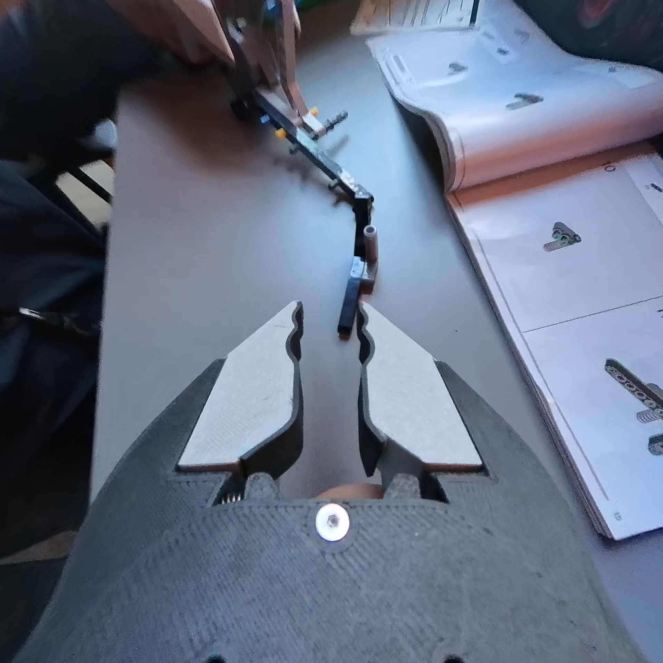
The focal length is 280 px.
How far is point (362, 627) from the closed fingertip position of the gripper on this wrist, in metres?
0.13

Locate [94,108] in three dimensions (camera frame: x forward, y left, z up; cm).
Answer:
(30.8, 26.2, 24.6)

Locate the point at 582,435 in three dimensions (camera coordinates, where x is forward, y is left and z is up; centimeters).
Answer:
(13.5, -12.2, -5.0)

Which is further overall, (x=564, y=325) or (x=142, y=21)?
(x=142, y=21)

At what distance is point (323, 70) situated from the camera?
245 mm

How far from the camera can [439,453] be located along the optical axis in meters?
0.07

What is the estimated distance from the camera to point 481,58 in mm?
220

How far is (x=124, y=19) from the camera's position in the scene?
239 mm

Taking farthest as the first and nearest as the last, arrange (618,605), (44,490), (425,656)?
(44,490)
(618,605)
(425,656)

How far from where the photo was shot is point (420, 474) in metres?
0.06

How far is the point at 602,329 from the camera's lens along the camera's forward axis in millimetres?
149

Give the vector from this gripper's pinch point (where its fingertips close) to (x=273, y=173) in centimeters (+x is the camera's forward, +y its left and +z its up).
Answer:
(6.5, 4.5, 10.9)

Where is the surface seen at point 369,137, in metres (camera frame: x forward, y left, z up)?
(0.215, -0.029, 0.149)

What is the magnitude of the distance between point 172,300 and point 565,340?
0.797ft

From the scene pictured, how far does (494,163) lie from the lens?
0.17m

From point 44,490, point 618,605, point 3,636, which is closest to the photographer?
point 618,605

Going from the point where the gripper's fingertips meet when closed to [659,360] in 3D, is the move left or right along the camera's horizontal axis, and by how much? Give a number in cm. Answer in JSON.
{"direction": "right", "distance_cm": 16.7}

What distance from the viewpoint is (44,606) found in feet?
0.72

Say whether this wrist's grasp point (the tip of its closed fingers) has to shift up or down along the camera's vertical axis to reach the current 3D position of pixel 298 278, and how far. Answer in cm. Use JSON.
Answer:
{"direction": "up", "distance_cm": 2.2}

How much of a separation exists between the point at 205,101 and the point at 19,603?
0.45 metres

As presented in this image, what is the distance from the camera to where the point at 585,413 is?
13.8 cm

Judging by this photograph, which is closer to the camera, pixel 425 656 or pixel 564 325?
pixel 425 656

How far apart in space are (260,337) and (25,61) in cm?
41.1

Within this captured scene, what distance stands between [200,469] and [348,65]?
321 mm

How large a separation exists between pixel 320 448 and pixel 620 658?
124mm

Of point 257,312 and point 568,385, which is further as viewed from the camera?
point 257,312

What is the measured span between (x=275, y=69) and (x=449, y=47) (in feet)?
0.48
